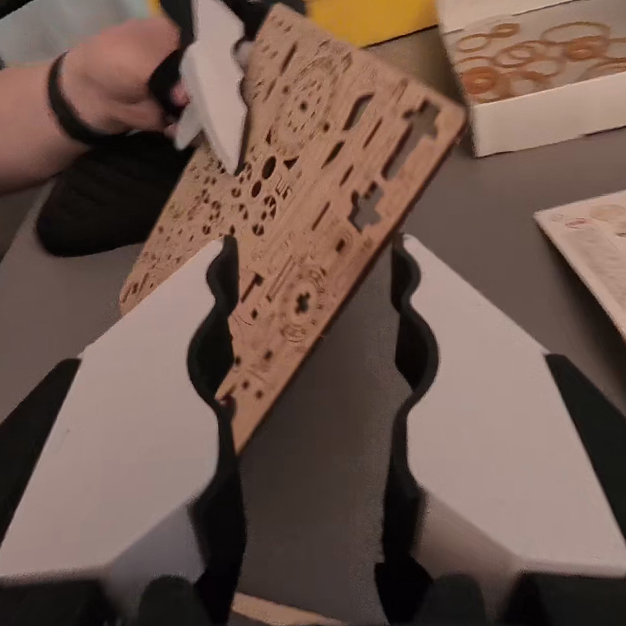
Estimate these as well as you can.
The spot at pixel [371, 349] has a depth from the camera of 9.8 inches.
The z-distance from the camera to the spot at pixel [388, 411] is 8.9 inches.
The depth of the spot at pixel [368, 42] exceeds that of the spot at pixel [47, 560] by 15.7 inches.
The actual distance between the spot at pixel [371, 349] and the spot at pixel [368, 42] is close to 13.0 inches.
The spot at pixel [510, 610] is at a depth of 2.6 inches.
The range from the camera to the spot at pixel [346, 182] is 7.0 inches.
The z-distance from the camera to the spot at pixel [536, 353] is 3.7 inches.
